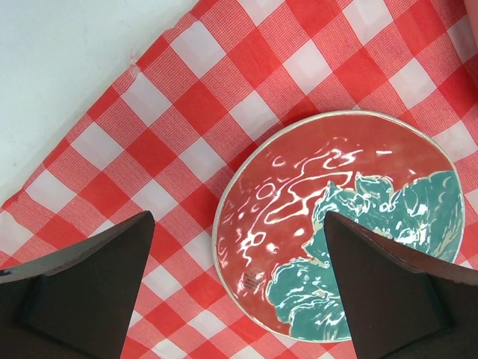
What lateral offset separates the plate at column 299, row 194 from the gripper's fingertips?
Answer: 0.052m to the right or so.
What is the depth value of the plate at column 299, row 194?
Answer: 0.252m or so.
